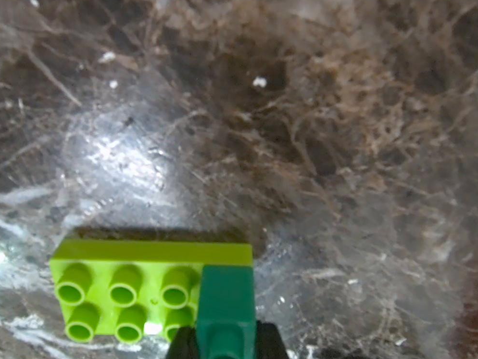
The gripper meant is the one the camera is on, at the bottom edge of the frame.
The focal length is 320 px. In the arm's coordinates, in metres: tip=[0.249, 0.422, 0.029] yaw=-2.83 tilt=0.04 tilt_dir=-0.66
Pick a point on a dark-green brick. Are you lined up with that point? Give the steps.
Dark-green brick: at (225, 300)
Where the gripper would land: (228, 343)
Error right in the picture ~ 0.000 m
Error up in the picture ~ 0.015 m
Picture right, in the arm's axes = (cos(yaw), sin(yaw)) = (cos(-2.83), sin(-2.83)) = (-0.952, -0.307)
Picture up, in the arm's axes = (-sin(yaw), cos(yaw)) = (0.307, -0.952)
Move = error right * picture right + error up * picture up = 0.000 * (-0.952, -0.307) + 0.015 * (0.307, -0.952) = (0.005, -0.014) m
Target = tip + move = (0.249, 0.422) + (0.005, -0.014) = (0.254, 0.408) m
Length of the move = sqrt(0.005**2 + (-0.014)**2) = 0.015 m
Lined up (within 0.02 m)? 0.015 < 0.02, so yes
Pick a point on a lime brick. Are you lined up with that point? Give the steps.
Lime brick: at (126, 296)
Where the gripper would land: (228, 343)
Error right in the picture ~ -0.033 m
Error up in the picture ~ 0.005 m
Picture right, in the arm's axes = (cos(yaw), sin(yaw)) = (cos(-2.83), sin(-2.83)) = (-0.952, -0.307)
Picture up, in the arm's axes = (-sin(yaw), cos(yaw)) = (0.307, -0.952)
Move = error right * picture right + error up * picture up = -0.033 * (-0.952, -0.307) + 0.005 * (0.307, -0.952) = (0.033, 0.005) m
Target = tip + move = (0.249, 0.422) + (0.033, 0.005) = (0.282, 0.427) m
Length of the move = sqrt(0.033**2 + 0.005**2) = 0.033 m
Lined up (within 0.02 m)? 0.033 >= 0.02, so no
